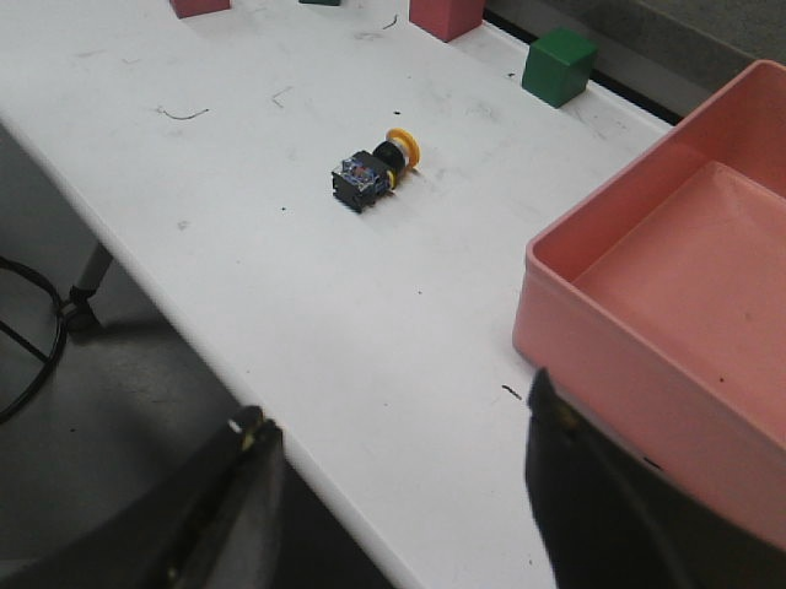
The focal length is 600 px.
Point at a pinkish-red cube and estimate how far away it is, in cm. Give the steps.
Pixel: (455, 23)
Edge pixels: (410, 20), (482, 20)
Apparent span = 482 - 410 = 72 px
Physical span ≈ 7.9 cm
Distance from the camera = focal length × physical span / apparent span = 600 × 7.9 / 72 = 65.8 cm
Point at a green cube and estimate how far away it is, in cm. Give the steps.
Pixel: (560, 58)
Edge pixels: (529, 52), (586, 80)
Apparent span = √((586 - 529)² + (80 - 52)²) = 64 px
Physical span ≈ 6.4 cm
Distance from the camera = focal length × physical span / apparent span = 600 × 6.4 / 64 = 60.0 cm
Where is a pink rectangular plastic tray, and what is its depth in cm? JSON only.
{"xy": [653, 303], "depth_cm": 45.9}
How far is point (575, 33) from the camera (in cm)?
59.3
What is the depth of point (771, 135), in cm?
51.0
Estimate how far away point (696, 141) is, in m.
0.483
